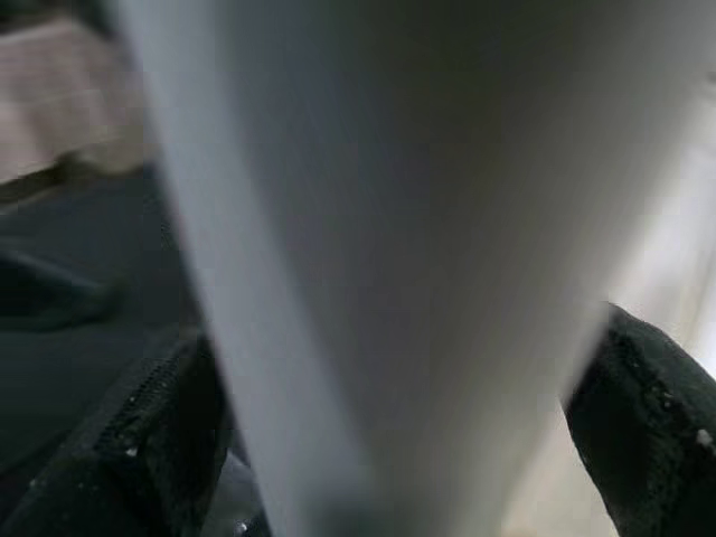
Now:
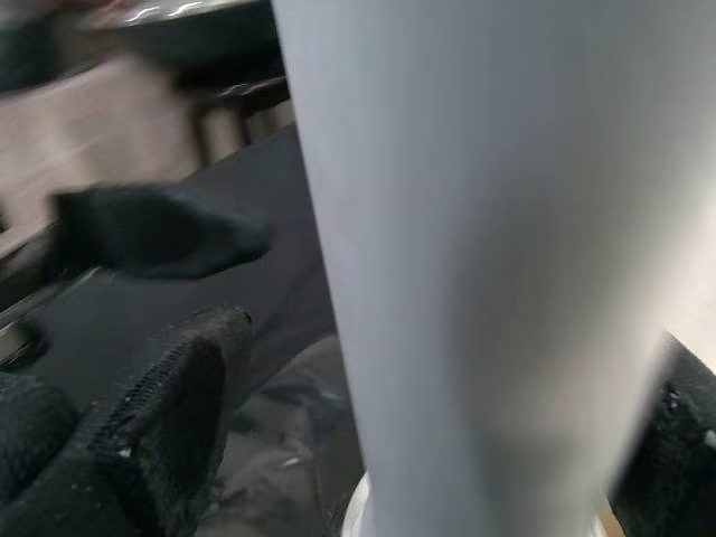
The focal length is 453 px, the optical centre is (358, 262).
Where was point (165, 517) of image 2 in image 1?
on the gripper
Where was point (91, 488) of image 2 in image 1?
on the gripper
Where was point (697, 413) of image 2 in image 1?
on the gripper
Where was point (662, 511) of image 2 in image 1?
on the gripper
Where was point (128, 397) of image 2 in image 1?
on the gripper
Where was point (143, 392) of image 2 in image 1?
on the gripper
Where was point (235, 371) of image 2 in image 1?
on the gripper
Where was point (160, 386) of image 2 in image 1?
on the gripper
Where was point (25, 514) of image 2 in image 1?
on the gripper
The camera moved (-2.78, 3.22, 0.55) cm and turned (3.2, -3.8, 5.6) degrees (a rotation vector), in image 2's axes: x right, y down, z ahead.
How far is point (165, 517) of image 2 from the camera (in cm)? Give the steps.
Match in image 1: it moves with the camera, so can't triangulate
Estimated depth ≈ 6.2 cm
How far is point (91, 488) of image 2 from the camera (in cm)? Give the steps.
Match in image 1: it moves with the camera, so can't triangulate
Estimated depth ≈ 5.7 cm
